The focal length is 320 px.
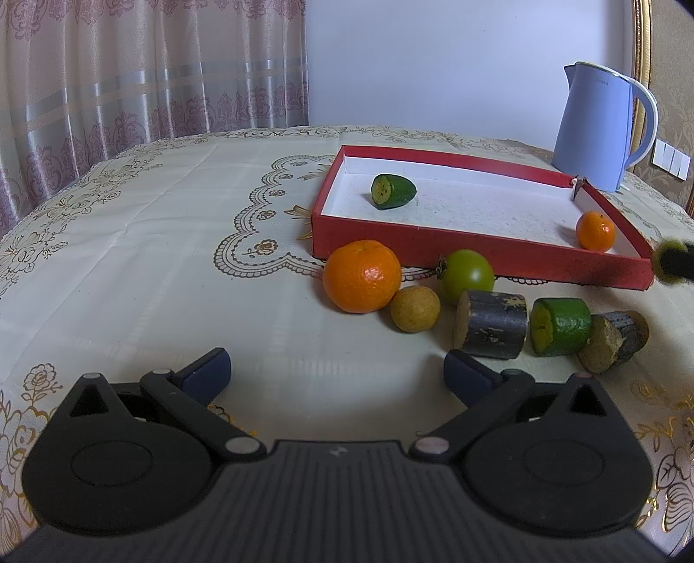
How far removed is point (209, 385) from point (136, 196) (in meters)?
0.325

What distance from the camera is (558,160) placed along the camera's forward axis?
18.68 inches

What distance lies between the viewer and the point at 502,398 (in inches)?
3.00

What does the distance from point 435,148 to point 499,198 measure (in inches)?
8.16

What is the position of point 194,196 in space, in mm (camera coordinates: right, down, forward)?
(-158, -85, 320)

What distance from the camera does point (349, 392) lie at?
0.140 metres

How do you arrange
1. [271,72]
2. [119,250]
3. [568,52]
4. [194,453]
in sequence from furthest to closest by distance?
[271,72], [568,52], [119,250], [194,453]

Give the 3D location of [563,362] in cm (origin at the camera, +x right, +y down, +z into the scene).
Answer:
(12.7, 5.0, 14.7)

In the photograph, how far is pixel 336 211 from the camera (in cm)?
28.1

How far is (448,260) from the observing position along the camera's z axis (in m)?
0.181

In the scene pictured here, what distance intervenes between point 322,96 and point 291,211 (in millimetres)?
1106

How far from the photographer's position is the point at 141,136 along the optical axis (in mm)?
675

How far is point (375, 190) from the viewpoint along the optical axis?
283 mm

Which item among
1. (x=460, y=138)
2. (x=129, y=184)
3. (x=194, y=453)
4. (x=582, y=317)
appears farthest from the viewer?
(x=460, y=138)

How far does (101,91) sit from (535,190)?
3.089ft

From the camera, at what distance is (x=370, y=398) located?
13.8cm

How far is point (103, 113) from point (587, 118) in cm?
106.4

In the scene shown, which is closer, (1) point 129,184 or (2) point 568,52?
(1) point 129,184

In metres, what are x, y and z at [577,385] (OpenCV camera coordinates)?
(0.071, 0.033, 0.072)

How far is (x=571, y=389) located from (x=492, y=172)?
330 millimetres

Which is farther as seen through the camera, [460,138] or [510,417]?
[460,138]

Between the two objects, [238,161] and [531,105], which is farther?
[531,105]

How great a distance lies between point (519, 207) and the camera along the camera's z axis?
0.305 m
